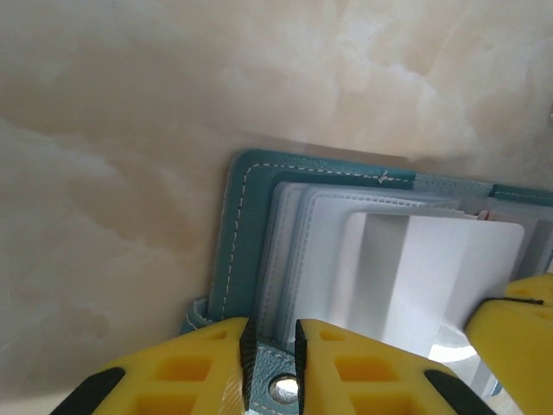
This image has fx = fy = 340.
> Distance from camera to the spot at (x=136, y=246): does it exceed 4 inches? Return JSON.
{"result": false}
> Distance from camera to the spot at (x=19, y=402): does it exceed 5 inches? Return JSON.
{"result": false}
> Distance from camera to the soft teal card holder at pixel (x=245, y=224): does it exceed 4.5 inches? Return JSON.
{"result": false}
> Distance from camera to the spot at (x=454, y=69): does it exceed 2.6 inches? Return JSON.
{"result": true}
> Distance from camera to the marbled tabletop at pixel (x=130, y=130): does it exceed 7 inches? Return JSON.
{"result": false}
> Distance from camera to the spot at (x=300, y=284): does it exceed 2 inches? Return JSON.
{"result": true}
